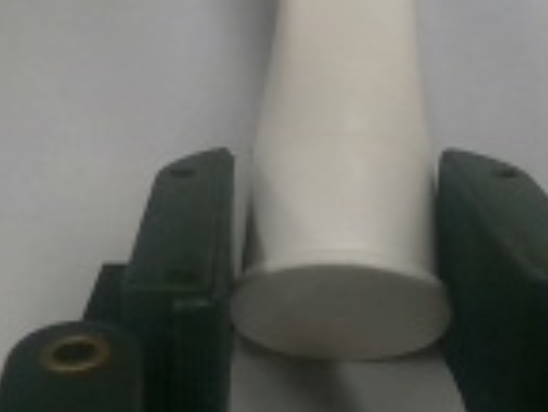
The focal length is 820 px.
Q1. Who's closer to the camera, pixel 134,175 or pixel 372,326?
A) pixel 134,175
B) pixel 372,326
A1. B

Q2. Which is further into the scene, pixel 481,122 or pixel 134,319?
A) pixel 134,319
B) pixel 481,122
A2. B

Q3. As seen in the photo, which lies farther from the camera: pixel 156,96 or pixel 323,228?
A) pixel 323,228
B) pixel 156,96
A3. B

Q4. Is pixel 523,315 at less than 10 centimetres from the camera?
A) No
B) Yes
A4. B

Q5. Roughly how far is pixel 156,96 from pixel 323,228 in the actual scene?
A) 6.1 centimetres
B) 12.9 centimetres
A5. A

